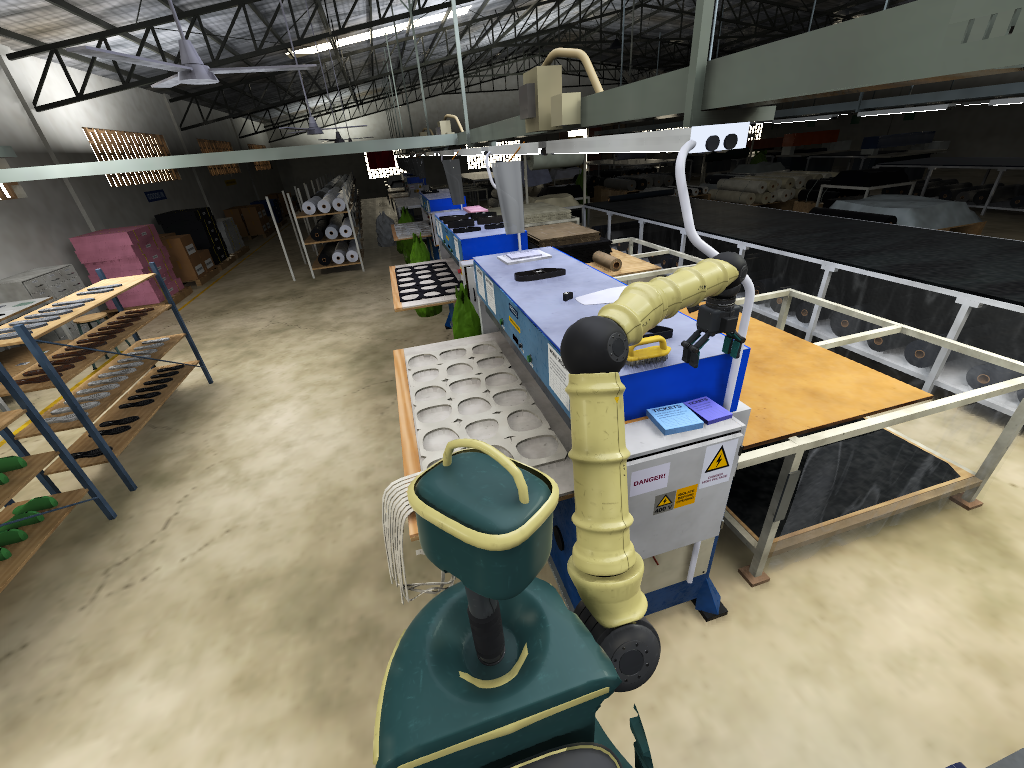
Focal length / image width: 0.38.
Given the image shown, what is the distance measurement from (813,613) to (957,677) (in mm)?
508

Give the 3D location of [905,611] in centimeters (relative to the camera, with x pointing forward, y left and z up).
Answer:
(201.5, -189.6, -109.6)

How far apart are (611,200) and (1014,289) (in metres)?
6.537

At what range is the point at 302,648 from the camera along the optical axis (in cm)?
207.8

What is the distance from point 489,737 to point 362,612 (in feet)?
6.571

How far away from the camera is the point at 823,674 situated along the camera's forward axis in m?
1.812

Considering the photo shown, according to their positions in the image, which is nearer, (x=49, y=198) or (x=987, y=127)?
(x=49, y=198)

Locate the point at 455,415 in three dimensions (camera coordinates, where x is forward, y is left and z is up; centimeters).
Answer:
(208.1, 28.1, -15.7)

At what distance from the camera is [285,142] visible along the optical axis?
22.208 metres

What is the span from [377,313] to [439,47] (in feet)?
48.657

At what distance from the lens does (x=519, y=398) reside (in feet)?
7.221

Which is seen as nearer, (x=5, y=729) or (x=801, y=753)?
(x=801, y=753)

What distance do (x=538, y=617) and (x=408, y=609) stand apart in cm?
188.6

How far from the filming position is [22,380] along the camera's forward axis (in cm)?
283.1

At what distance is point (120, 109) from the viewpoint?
9.285 m

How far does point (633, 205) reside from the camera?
8003 millimetres

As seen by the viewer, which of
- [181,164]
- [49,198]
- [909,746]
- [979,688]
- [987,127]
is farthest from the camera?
[987,127]

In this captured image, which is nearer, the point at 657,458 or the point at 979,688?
the point at 657,458

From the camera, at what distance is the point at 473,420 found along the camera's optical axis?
2031 millimetres

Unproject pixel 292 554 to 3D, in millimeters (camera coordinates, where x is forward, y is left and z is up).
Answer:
(2582, 1356, -1053)

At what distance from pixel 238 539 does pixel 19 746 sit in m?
1.124

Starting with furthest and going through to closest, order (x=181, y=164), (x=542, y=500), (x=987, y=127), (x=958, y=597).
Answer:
(x=987, y=127), (x=181, y=164), (x=958, y=597), (x=542, y=500)

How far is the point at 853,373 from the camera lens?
2.189 metres
